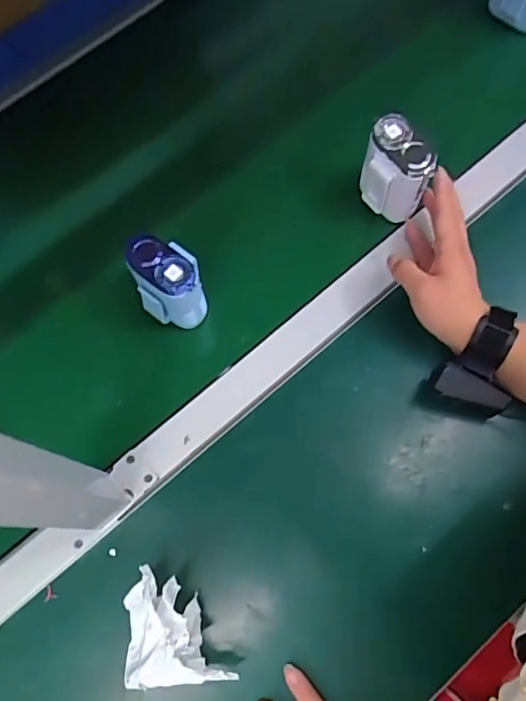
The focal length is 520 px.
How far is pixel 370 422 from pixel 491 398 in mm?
113

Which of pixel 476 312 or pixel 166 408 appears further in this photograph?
pixel 166 408

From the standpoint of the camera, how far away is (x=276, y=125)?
0.632 meters

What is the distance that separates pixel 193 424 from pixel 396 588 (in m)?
0.254

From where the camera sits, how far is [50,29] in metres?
0.621

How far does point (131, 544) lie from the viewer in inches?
18.17

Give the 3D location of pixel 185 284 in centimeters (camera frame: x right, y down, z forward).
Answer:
(-6.7, -5.4, 46.6)

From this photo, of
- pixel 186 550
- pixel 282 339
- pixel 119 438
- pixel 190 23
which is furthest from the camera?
pixel 190 23

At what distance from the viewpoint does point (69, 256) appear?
589 millimetres

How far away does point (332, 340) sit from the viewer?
52.2 cm

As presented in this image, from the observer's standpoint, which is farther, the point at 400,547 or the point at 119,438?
the point at 119,438

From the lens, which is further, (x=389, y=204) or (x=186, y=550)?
(x=389, y=204)

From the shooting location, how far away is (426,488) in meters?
0.502

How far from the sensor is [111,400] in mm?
619

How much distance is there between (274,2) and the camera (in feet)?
2.435

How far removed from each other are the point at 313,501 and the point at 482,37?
565 mm

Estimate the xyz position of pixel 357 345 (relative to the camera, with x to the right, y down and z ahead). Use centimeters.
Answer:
(9.4, -0.3, 51.8)

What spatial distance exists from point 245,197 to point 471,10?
33.8 cm

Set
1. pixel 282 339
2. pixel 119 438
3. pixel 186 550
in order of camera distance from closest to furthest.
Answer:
1. pixel 186 550
2. pixel 282 339
3. pixel 119 438

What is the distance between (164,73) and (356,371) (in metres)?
0.474

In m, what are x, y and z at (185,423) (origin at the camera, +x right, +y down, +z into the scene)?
(-0.073, 0.071, 0.495)

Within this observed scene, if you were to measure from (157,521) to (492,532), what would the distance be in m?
0.324

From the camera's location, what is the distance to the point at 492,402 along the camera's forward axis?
46.7 cm
